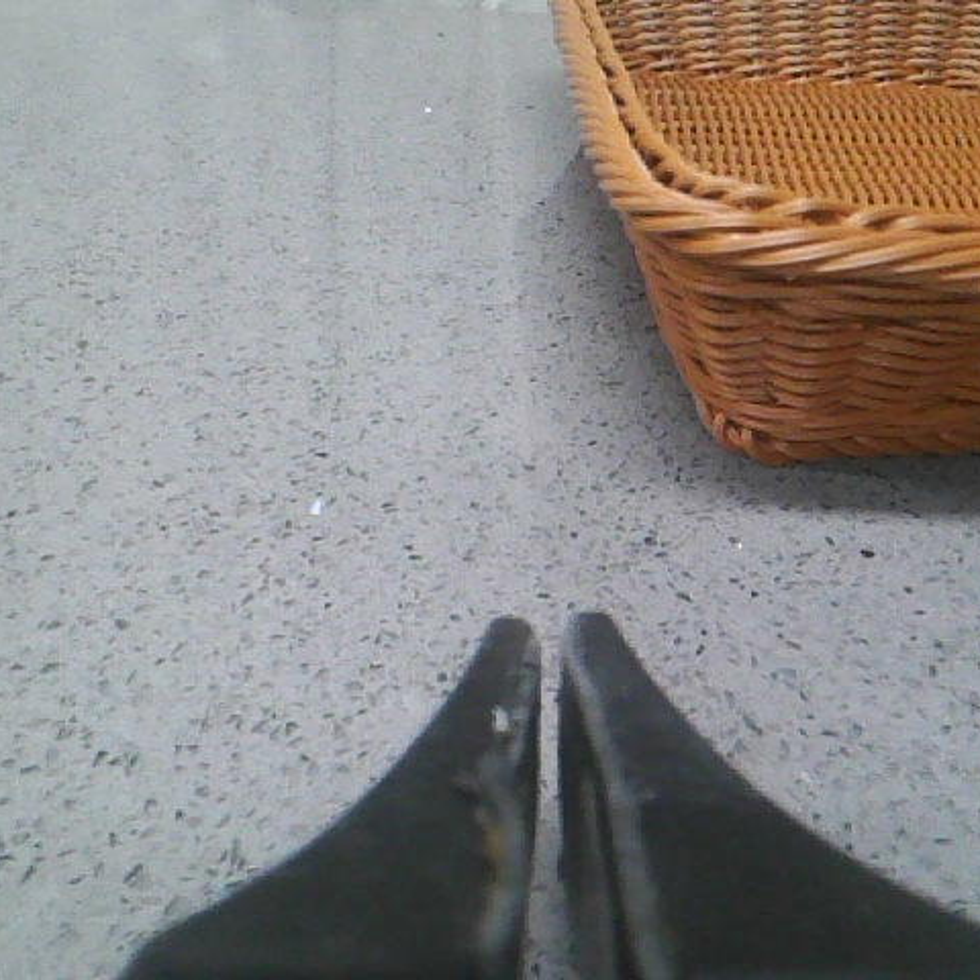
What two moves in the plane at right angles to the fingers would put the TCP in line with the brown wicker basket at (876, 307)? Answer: 6.0 cm to the right, 3.2 cm up
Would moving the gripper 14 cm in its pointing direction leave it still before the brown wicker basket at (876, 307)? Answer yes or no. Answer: no
